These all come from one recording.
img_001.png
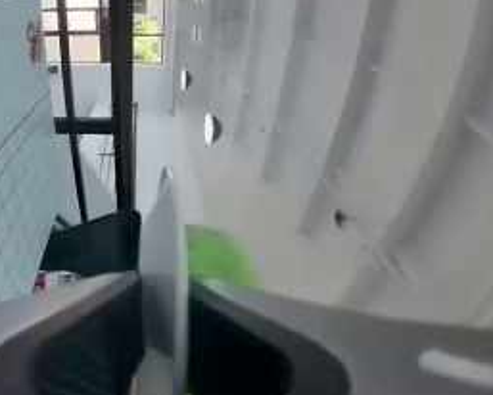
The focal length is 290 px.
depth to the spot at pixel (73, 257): 96.4 centimeters
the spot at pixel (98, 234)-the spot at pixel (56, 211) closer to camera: The spot at pixel (56, 211)
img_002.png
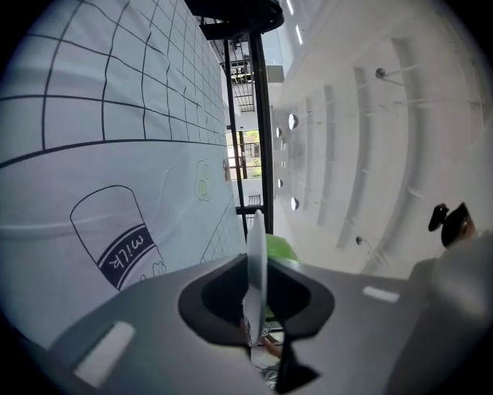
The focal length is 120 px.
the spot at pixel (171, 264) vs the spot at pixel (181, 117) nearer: The spot at pixel (171, 264)
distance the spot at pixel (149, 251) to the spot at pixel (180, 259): 8.3 centimeters
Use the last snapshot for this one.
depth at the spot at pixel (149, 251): 14.5 centimeters
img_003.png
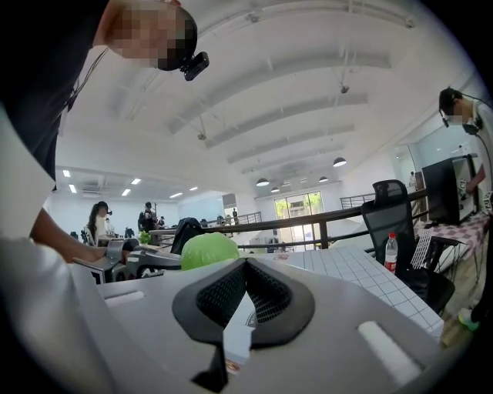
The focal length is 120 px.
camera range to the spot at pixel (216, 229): 126.2 centimeters
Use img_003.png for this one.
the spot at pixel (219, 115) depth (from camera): 258.0 centimeters
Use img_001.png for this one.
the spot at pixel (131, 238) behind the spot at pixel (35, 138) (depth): 49.8 centimeters
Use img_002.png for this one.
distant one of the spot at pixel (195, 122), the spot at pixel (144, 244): The spot at pixel (195, 122)
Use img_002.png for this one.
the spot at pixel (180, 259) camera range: 21.4 centimeters
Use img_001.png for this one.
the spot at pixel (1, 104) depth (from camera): 41.5 centimeters
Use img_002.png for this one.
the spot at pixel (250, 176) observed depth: 656.0 centimeters
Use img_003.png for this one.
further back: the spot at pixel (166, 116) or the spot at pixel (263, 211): The spot at pixel (263, 211)
